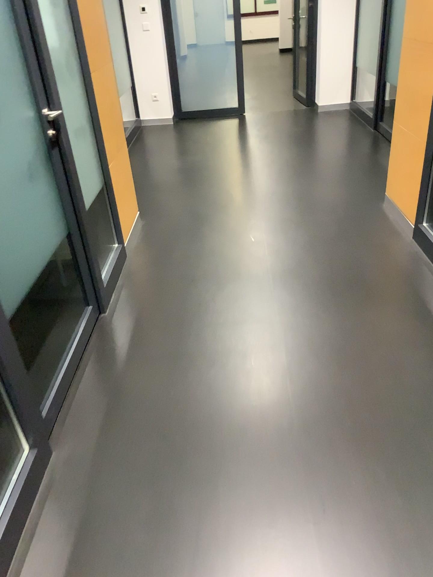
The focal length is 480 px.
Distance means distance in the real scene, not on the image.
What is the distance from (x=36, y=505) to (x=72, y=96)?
70.5 inches

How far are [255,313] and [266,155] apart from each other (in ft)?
8.68

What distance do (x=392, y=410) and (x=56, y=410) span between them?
4.14 ft

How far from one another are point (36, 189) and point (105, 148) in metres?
1.14

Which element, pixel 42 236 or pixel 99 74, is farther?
pixel 99 74

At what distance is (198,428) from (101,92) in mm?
2070

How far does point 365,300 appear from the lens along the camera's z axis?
7.92ft

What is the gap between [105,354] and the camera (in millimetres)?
2229

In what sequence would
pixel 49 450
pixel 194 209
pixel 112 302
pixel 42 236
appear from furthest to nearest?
pixel 194 209, pixel 112 302, pixel 42 236, pixel 49 450

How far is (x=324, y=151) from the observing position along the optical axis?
15.2ft

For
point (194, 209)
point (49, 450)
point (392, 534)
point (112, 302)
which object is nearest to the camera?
point (392, 534)

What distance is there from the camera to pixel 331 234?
3.10 metres

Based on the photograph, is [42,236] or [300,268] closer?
[42,236]

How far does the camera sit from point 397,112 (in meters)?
2.99

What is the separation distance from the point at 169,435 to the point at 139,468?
0.17m

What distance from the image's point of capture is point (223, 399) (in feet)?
6.22

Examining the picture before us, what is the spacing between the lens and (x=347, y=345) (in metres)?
2.12

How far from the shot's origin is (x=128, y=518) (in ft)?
4.87

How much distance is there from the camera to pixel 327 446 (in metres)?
1.66

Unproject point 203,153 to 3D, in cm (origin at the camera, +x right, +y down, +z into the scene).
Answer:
(-13, -133, 491)

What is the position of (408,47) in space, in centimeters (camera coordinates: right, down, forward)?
(114, -139, 284)

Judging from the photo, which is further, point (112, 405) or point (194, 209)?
point (194, 209)

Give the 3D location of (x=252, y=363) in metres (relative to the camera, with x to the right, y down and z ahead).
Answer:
(0.16, 0.35, 2.07)
